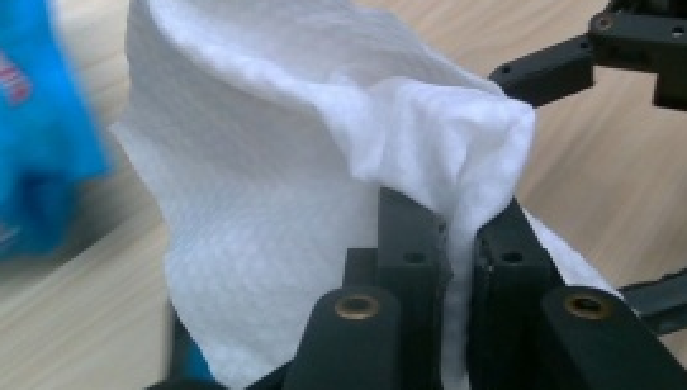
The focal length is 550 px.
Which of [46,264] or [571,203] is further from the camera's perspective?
[571,203]

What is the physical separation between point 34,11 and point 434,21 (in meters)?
0.19

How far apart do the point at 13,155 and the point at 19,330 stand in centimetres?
6.0

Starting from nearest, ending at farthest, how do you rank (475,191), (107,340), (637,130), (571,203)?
1. (475,191)
2. (107,340)
3. (571,203)
4. (637,130)

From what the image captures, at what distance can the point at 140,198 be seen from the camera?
21.9 cm

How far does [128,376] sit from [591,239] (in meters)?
0.20

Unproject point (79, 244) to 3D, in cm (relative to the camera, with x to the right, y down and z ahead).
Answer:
(-9.5, 1.8, 20.6)

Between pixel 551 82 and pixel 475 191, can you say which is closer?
pixel 475 191

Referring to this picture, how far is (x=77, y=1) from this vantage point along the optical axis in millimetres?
261

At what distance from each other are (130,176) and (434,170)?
174 mm

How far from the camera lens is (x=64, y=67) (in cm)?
19.7

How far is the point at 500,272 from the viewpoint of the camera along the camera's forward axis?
2.55 inches

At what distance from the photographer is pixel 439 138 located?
0.251 ft

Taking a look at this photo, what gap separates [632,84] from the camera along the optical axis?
299mm

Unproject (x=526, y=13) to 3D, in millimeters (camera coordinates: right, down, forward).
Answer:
(107, -107, 313)

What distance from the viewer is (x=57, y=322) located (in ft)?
0.63

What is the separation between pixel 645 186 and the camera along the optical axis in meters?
0.27

